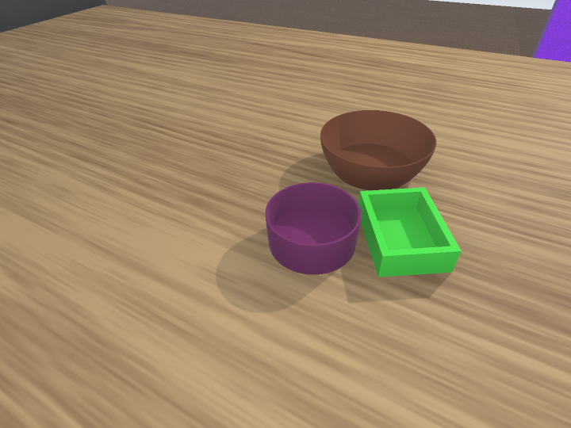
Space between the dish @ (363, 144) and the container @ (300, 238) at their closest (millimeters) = 32
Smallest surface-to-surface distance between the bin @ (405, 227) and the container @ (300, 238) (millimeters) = 8
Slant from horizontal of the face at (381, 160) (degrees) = 0
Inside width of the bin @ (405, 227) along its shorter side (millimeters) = 43
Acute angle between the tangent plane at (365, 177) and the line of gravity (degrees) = 18
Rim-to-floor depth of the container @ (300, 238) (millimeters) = 25
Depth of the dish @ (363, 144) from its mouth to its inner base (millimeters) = 32
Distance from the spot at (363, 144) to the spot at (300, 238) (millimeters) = 158
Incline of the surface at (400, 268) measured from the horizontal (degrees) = 90
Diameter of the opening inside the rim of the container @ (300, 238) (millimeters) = 66
